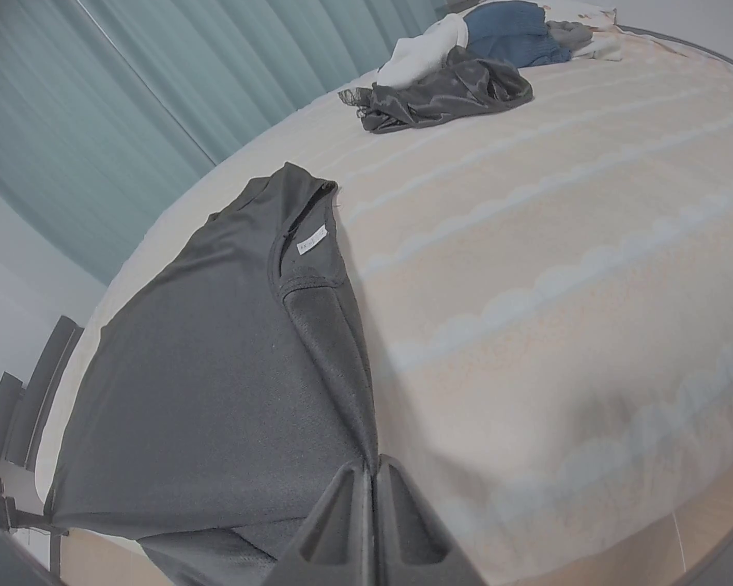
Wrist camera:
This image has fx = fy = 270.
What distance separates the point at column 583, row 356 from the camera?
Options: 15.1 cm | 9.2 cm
9.2 cm
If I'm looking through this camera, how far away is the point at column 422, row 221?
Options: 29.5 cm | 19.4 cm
19.4 cm
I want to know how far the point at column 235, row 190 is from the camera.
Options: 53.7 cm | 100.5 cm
53.7 cm
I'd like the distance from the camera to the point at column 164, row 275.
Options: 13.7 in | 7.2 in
13.7 in
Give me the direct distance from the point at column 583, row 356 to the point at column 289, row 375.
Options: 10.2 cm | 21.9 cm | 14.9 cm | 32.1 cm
14.9 cm
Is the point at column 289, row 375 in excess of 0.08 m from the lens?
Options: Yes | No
Yes
